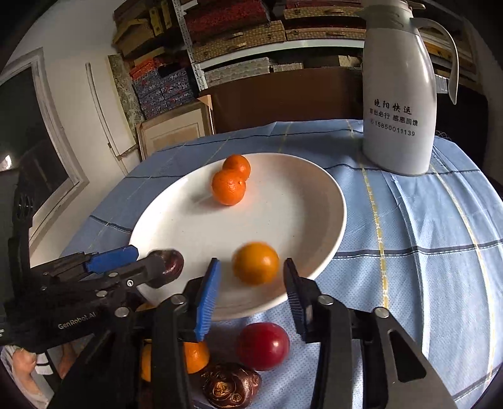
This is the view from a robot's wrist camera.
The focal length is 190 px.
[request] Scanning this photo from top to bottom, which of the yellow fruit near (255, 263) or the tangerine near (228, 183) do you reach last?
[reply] the yellow fruit
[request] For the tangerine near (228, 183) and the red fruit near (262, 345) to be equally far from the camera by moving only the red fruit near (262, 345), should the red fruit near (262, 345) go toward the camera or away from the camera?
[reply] away from the camera
